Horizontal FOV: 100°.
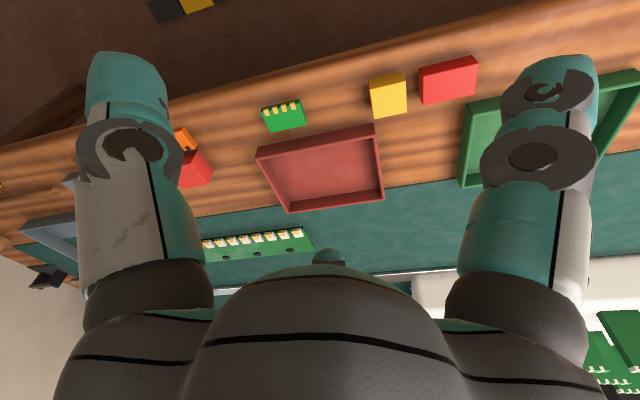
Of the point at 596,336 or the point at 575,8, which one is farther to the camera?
the point at 596,336

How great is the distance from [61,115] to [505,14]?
1.628 metres

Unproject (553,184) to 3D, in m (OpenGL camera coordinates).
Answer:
(0.052, 0.003, -0.060)

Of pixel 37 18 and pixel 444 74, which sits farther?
pixel 37 18

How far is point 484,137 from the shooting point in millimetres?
561

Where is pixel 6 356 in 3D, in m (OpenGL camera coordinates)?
(-1.943, -0.970, -1.684)

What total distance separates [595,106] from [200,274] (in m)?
0.112

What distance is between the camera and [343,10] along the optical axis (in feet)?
3.421

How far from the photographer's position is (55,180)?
72.5 centimetres

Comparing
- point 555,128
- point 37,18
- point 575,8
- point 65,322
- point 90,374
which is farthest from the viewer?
point 65,322

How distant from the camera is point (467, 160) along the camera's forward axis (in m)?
0.561

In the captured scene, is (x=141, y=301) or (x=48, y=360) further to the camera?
(x=48, y=360)

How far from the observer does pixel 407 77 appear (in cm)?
48.1

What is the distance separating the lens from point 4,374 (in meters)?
1.664

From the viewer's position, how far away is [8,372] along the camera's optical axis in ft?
5.517

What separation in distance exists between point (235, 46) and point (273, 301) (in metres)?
1.353

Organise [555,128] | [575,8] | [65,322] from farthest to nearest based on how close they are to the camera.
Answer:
[65,322] > [575,8] > [555,128]

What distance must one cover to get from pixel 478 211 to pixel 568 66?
5.3 cm

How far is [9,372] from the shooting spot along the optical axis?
1.686 m

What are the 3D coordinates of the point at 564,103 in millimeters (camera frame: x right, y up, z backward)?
(65, 26, -72)

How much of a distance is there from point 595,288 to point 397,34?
110.9 cm

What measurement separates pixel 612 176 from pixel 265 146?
0.798 m

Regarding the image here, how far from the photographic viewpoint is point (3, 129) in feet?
5.043
